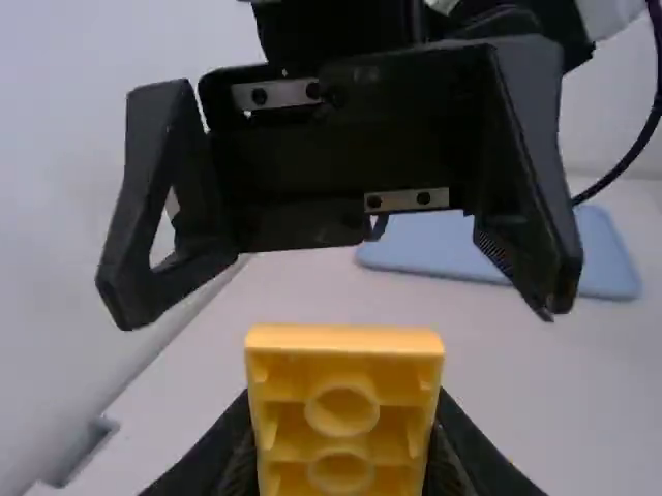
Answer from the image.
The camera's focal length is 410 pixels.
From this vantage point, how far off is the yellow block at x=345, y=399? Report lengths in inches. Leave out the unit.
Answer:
2.7
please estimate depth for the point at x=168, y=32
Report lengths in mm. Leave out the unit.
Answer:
472
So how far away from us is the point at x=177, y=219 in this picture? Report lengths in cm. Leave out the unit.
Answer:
14.1
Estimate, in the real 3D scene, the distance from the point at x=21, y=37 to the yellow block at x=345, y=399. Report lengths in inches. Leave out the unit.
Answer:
16.6
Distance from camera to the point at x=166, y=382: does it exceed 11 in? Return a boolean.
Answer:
True
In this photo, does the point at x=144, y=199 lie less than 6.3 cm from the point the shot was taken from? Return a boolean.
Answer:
False
